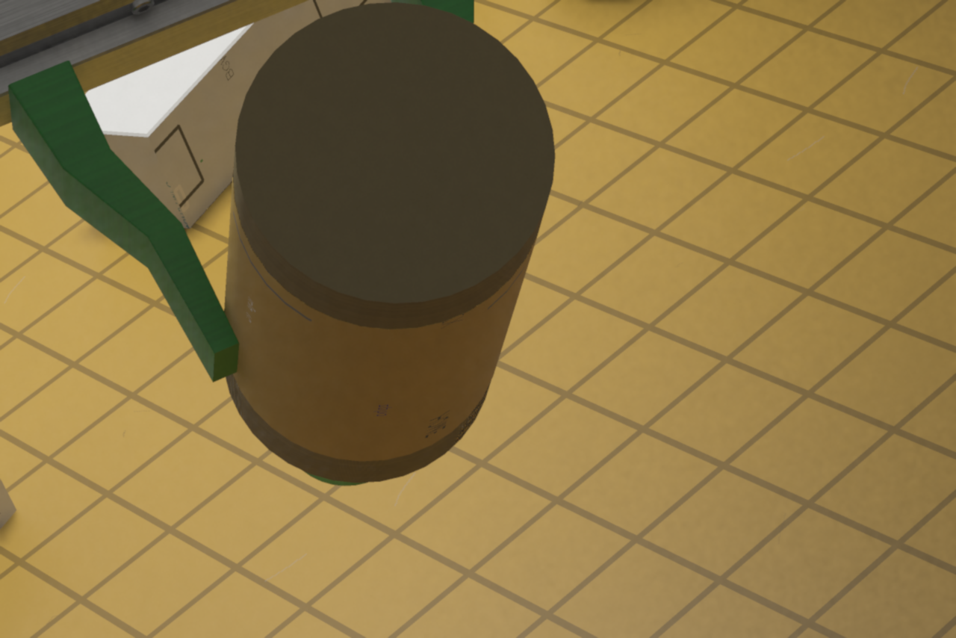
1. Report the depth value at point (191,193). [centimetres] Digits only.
119.0
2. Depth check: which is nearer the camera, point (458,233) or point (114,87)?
point (458,233)
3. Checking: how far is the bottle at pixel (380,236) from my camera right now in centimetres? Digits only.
62.4
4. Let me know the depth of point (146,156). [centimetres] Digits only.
117.7
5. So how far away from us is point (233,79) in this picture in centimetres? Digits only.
120.3
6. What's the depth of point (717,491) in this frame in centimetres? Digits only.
98.7
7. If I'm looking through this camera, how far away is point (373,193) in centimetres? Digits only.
62.6
